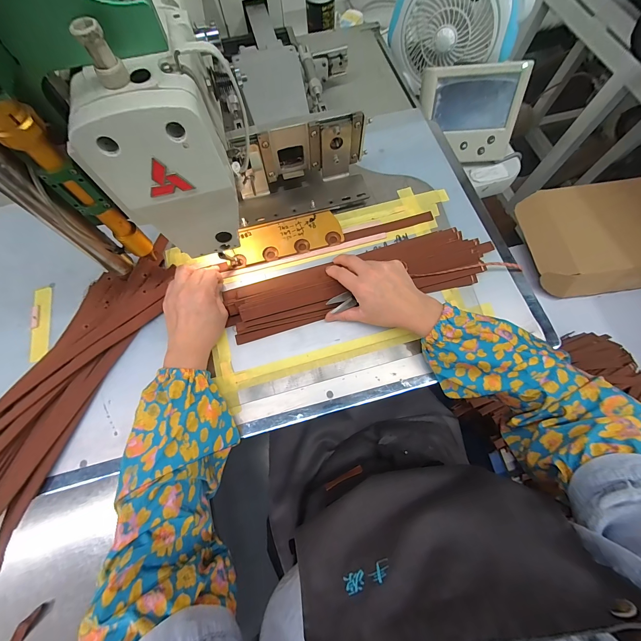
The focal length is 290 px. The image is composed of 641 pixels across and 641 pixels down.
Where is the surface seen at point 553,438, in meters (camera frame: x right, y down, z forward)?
(0.255, 0.129, 0.319)

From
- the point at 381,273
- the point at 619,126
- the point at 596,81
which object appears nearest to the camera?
the point at 381,273

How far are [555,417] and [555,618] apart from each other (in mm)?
206

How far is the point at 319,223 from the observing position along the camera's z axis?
461 millimetres

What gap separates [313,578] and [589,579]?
0.202 metres

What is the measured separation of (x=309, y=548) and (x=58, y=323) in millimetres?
457

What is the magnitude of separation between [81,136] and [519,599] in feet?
1.433

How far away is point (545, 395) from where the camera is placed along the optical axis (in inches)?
12.74

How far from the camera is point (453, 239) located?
442 millimetres

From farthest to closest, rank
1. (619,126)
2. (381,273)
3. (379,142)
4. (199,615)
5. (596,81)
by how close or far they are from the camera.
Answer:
1. (619,126)
2. (596,81)
3. (379,142)
4. (381,273)
5. (199,615)

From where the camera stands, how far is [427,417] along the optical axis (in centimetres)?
59.2

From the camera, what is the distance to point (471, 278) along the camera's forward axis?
42.7 cm

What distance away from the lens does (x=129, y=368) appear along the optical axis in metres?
0.405

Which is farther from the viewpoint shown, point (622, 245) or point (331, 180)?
point (622, 245)

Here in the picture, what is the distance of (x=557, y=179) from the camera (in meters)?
1.414

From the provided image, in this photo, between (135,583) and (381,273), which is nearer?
(135,583)

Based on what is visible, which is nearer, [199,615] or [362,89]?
[199,615]

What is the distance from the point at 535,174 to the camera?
1.245 m

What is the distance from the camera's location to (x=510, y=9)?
0.532 metres

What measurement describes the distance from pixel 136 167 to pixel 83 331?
0.941 ft

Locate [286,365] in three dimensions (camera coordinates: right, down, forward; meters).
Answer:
(-0.046, 0.062, 0.400)

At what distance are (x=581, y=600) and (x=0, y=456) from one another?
1.923 ft

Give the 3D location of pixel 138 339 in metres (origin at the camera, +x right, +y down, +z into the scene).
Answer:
(-0.258, 0.027, 0.415)
